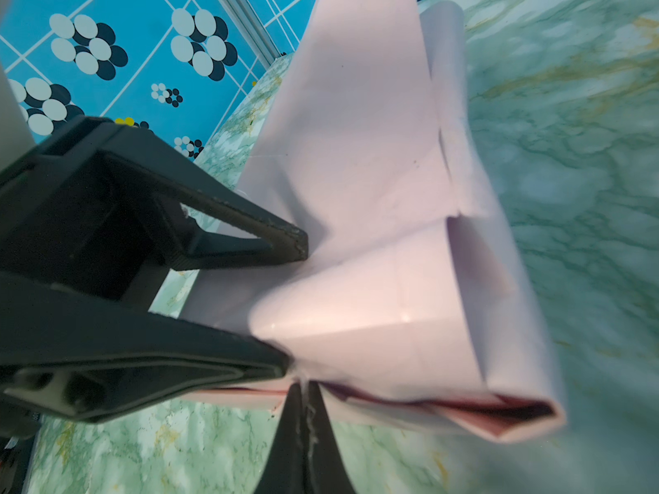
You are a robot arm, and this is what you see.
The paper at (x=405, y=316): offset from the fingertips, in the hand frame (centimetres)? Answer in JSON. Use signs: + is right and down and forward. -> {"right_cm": 2.4, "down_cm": -4.6, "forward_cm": -1.4}
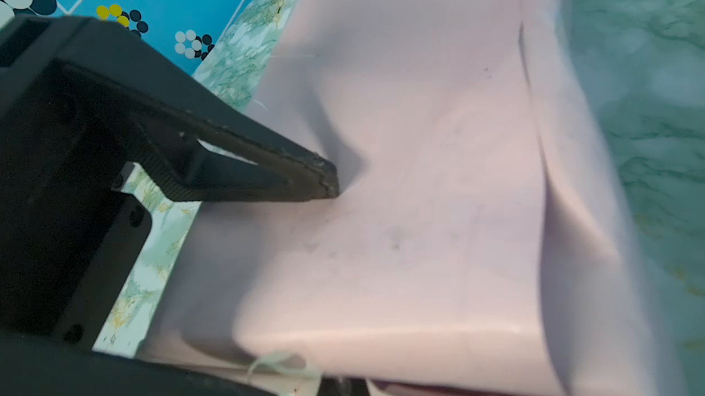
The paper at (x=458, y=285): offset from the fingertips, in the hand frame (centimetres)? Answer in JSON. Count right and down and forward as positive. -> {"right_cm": 2.1, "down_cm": -4.2, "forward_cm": -1.2}
